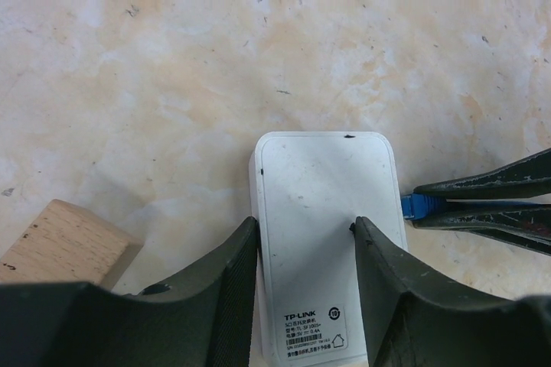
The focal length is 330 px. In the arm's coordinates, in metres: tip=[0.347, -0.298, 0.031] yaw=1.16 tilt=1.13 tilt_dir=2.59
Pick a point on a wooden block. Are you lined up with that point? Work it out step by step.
Wooden block: pixel (72, 248)
Spot straight below the gripper: (310, 226)
Gap right in the picture ≈ -0.088 m
Gap up in the picture ≈ -0.012 m
Picture right, in the arm's axes = (cos(yaw), sin(yaw)) = (cos(1.16), sin(1.16)) = (0.399, 0.917)
Picture up, in the arm's axes = (-sin(yaw), cos(yaw)) = (-0.917, 0.399)
Move = gap right * picture right + gap up * picture up = -0.088 * (0.399, 0.917) + (-0.012) * (-0.917, 0.399) = (-0.024, -0.085) m
Goal = tip + move = (0.347, -0.298) + (-0.024, -0.085) = (0.323, -0.383) m
Length of the move = sqrt((-0.024)^2 + (-0.085)^2) = 0.088 m
Lined up (within 0.02 m)? 0.088 >= 0.02, so no
